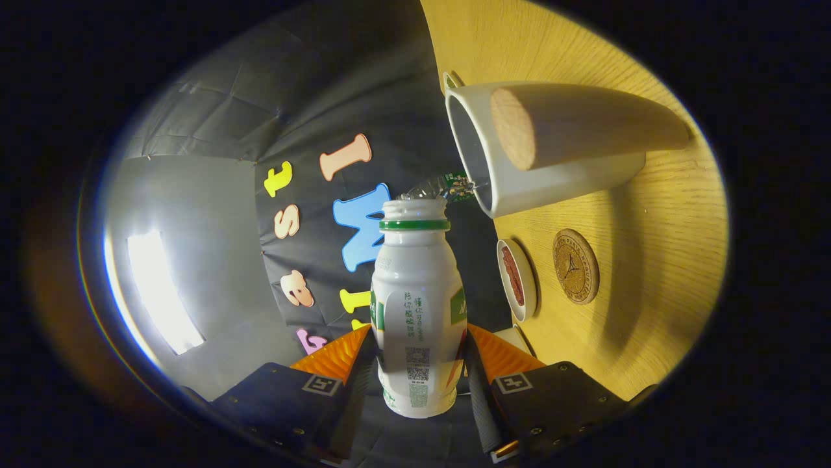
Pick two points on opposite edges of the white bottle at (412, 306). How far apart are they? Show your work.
Physical span ≈ 4.8 cm
Edge pixels: (371, 311), (465, 300)
Span in pixels = √((465 − 371)² + (311 − 300)²) = 95 px
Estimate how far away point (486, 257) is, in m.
0.73
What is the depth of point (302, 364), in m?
0.07
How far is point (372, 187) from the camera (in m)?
0.81
